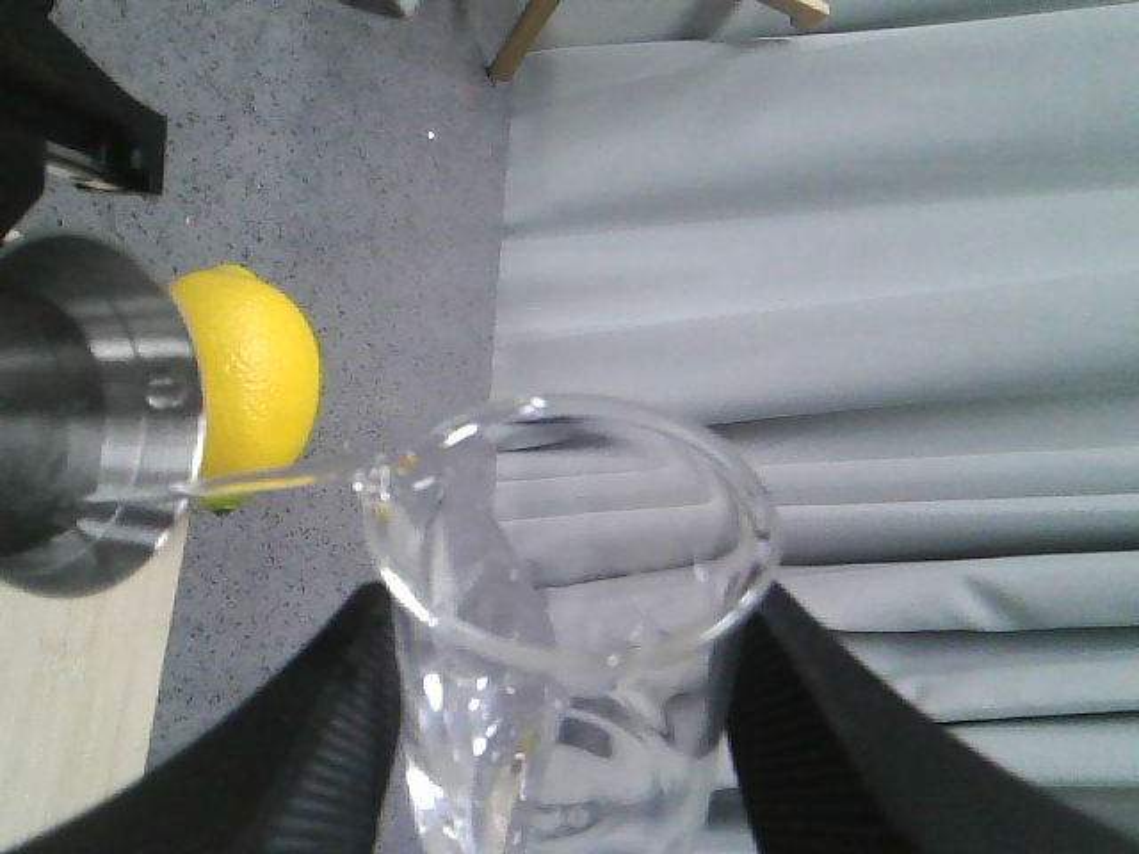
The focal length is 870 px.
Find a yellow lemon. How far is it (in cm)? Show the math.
Pixel: (255, 342)
Endpoints: (235, 265), (269, 467)
Size in the image = √((269 − 235)² + (467 − 265)²) = 205 px
True size ≈ 7.5 cm
Depth = focal length × true size / size in the image = 870 × 7.5 / 205 = 31.8 cm
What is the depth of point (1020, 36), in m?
0.66
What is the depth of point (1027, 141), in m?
0.65
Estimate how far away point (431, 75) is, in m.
0.63
